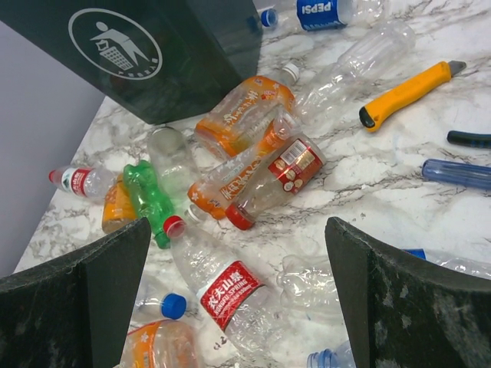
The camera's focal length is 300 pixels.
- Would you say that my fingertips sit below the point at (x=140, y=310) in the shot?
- no
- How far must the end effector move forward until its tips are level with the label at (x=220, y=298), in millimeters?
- 41 millimeters
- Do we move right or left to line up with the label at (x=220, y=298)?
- left
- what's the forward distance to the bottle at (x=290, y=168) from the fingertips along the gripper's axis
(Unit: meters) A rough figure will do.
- 0.18 meters
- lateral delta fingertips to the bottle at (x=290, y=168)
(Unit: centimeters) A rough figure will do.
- right by 6 centimeters
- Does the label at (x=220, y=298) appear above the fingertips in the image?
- no
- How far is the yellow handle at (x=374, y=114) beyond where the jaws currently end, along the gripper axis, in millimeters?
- 234 millimeters
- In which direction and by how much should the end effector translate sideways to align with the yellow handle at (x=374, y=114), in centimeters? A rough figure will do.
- right by 17 centimeters
